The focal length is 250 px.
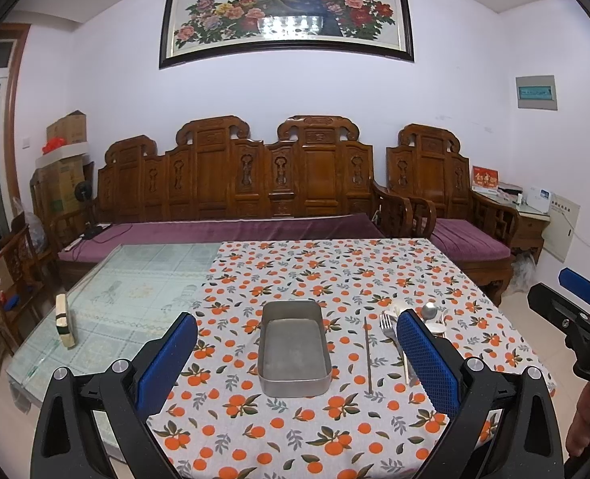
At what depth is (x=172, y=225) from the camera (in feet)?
4.777

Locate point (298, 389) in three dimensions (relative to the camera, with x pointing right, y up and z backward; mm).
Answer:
(5, -241, -345)

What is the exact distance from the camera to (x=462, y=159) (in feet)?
4.807

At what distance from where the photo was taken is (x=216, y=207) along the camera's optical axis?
5.090 feet

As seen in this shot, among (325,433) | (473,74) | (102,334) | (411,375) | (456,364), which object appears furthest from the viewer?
(473,74)

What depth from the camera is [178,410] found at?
0.311 meters

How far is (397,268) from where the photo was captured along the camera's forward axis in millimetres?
739

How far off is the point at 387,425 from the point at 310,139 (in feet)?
4.982

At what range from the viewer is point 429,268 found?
0.736m

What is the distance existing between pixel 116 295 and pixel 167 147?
128.6 centimetres

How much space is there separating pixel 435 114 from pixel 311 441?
1923 millimetres

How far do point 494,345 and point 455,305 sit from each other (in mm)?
172

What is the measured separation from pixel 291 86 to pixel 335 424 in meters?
1.680

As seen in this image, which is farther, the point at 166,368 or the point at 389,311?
the point at 389,311

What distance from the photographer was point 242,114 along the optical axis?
1453 millimetres

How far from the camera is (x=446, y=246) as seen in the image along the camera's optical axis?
1.059 meters

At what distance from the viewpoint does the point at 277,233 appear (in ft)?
4.286

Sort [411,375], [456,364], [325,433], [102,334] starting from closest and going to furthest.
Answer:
1. [456,364]
2. [325,433]
3. [411,375]
4. [102,334]

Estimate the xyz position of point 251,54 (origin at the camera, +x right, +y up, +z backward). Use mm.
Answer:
(-290, 1238, -1291)

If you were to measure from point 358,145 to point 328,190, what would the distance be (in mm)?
370

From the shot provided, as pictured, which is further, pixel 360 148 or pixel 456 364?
pixel 360 148

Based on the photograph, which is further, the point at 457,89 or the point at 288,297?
the point at 457,89

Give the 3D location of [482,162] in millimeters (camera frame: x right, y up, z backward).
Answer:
(1469, 612, -1456)
